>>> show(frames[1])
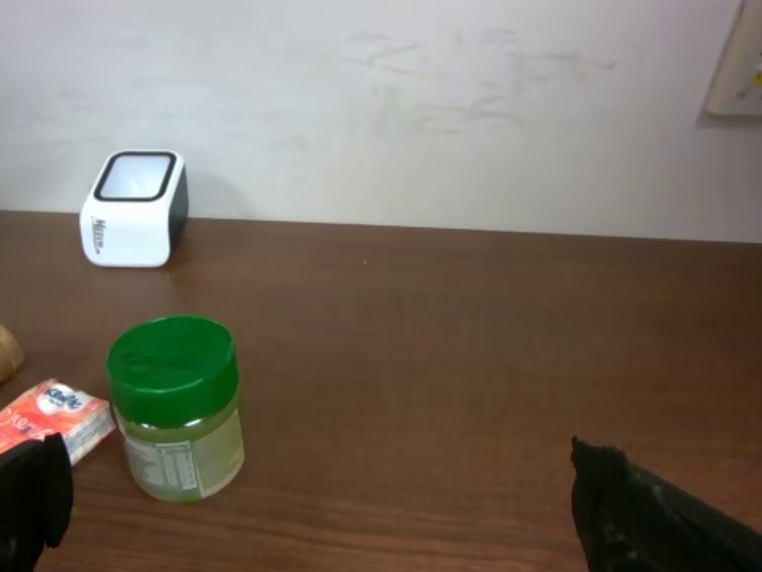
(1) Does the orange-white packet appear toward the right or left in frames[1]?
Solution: left
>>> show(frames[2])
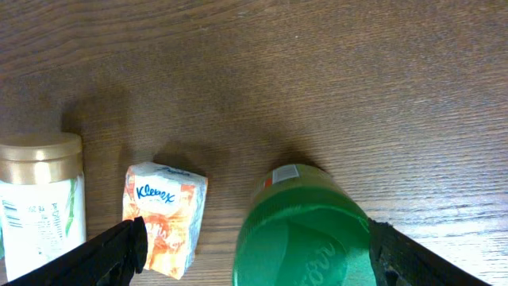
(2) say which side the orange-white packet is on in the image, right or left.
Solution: left
